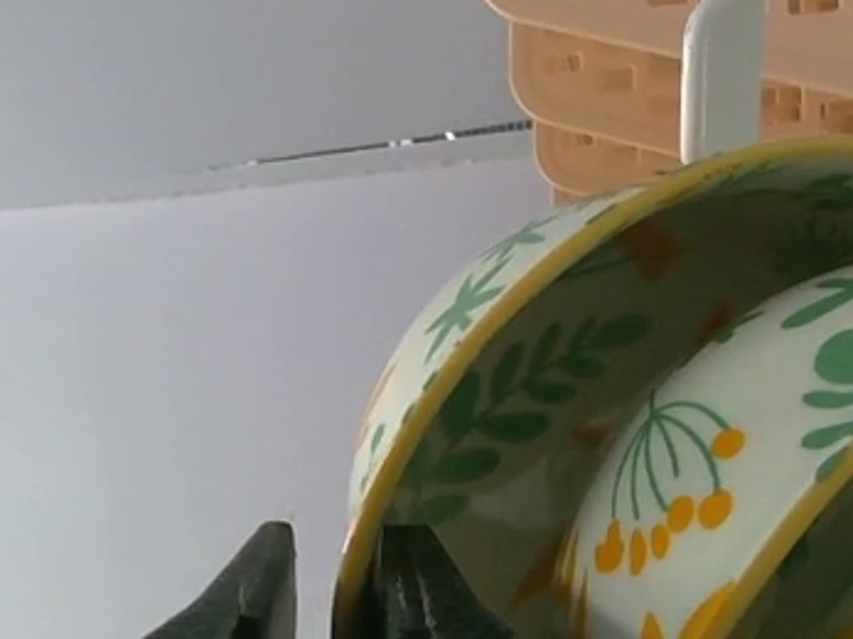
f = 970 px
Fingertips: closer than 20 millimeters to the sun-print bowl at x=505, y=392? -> No.
